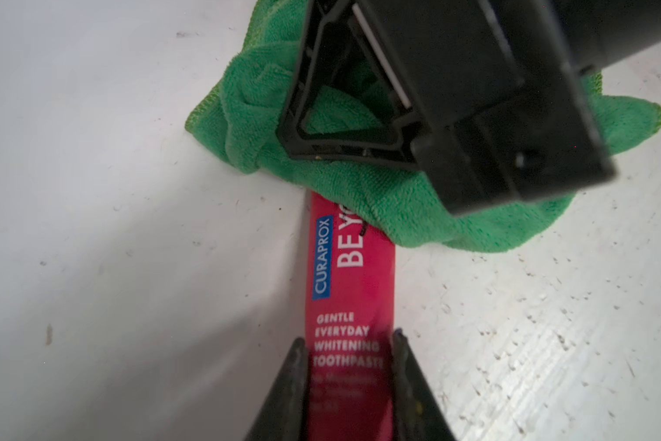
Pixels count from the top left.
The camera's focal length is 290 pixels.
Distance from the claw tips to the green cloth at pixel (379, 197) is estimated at 4.9 centimetres.
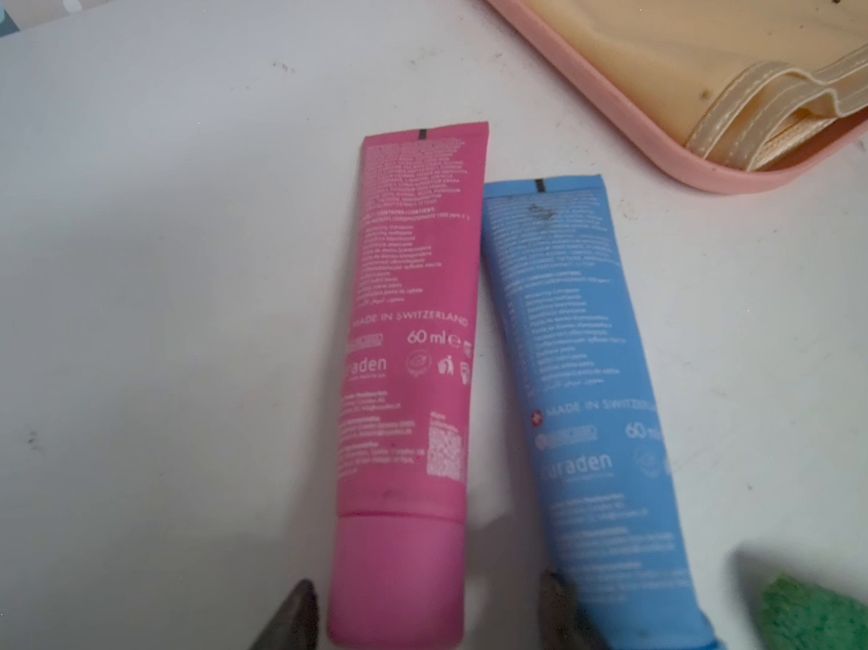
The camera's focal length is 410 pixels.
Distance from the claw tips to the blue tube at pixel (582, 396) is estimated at 5.7 centimetres.
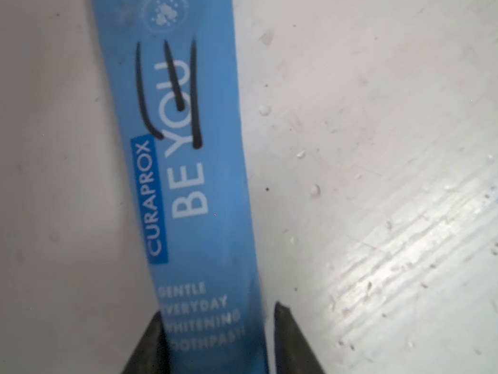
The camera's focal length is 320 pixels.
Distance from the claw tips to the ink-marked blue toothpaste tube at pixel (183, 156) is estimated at 4.8 centimetres.
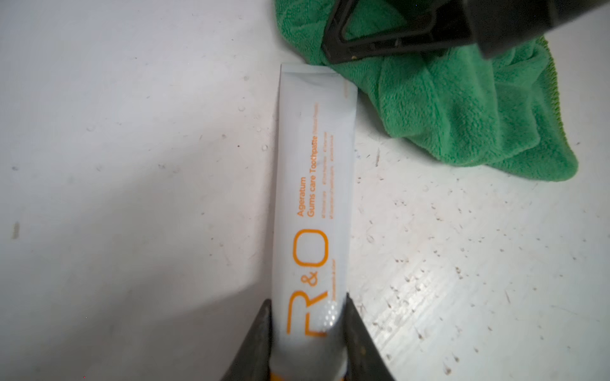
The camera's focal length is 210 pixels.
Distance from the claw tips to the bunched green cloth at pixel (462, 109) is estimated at 12.0 centimetres.
